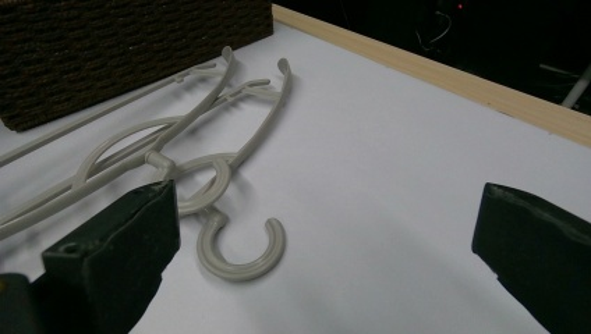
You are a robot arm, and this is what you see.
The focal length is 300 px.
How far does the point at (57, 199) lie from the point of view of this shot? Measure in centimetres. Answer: 22.9
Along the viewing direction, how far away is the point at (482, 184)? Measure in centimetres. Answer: 25.4
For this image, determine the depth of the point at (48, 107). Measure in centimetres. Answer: 34.3
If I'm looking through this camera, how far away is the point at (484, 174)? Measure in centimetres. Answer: 26.1
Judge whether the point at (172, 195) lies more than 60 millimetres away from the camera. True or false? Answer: True
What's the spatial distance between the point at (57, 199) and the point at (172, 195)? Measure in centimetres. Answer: 21.0
